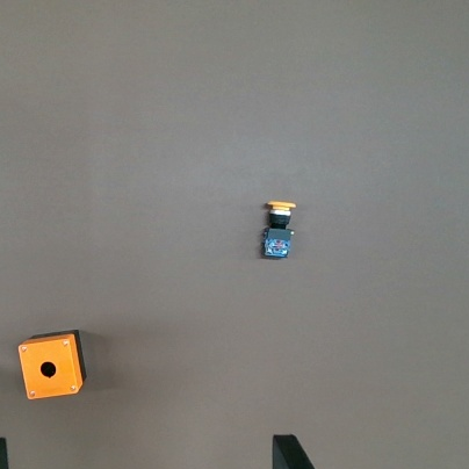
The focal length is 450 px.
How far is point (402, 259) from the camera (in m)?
0.65
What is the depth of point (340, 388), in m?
0.67
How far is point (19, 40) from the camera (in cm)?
62.9
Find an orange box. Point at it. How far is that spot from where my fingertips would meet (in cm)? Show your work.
Where the fingertips would meet: at (140, 444), depth ≈ 16.4 cm
Orange box: at (52, 362), depth ≈ 61.1 cm
Ahead = object depth - fingertip depth = 61.1 - 16.4 = 44.7 cm
Right of the fingertips ≈ -14.8 cm
Down from the fingertips ≈ 5.2 cm
Straight-line distance = √(ahead² + right² + down²) = √(44.7² + (-14.8)² + 5.2²) = 47.4 cm
